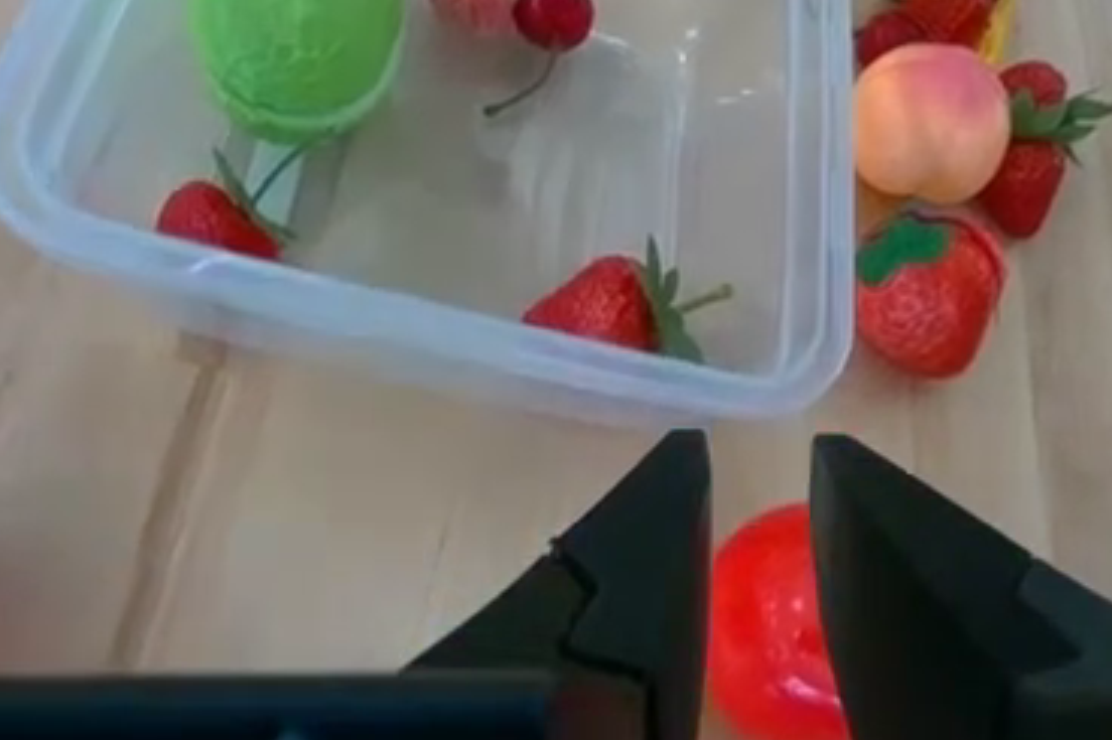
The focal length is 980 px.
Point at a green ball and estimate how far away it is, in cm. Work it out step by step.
Pixel: (297, 7)
Edges: (191, 24), (403, 24)
Apparent size = 403 - 191 = 212 px
Real size ≈ 5.0 cm
Distance = focal length * real size / apparent size = 980 * 5.0 / 212 = 23.1 cm
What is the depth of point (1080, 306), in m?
0.342
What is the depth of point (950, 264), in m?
0.275
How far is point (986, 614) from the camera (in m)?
0.065
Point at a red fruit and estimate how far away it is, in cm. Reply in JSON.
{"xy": [756, 551], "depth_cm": 21.7}
